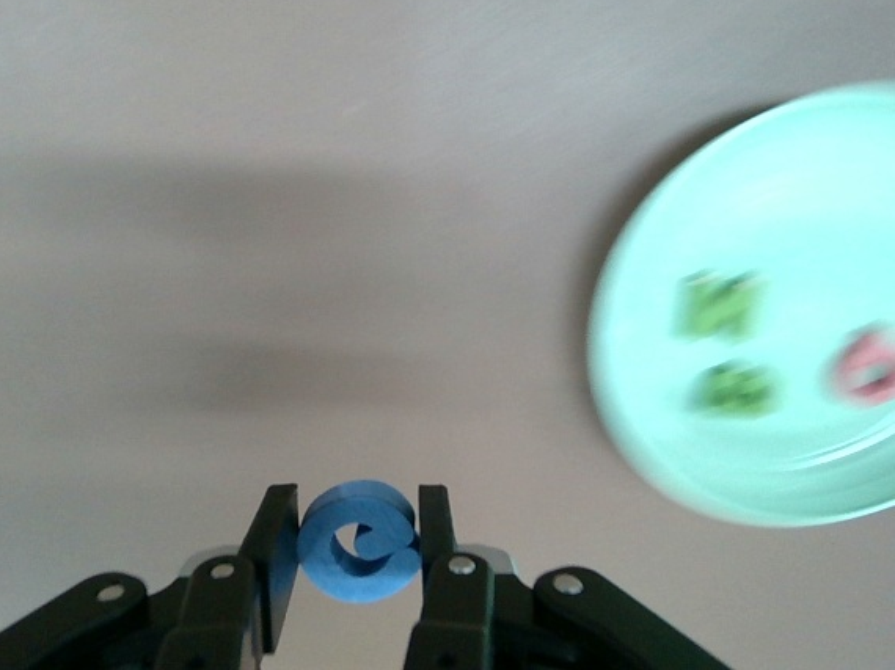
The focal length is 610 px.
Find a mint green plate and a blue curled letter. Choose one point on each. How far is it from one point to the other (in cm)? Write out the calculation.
Mint green plate: at (743, 328), depth ≈ 28.4 cm
Blue curled letter: at (369, 575), depth ≈ 15.0 cm
Difference in the image plane ≈ 17.8 cm
Depth difference = 28.4 - 15.0 = 13.4 cm
Straight-line distance = √(difference in the image plane² + depth difference²) = √(17.8² + 13.4²) = 22.3 cm
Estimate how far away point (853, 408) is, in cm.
29.2
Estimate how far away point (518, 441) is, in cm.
30.9
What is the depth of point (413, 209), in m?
0.28
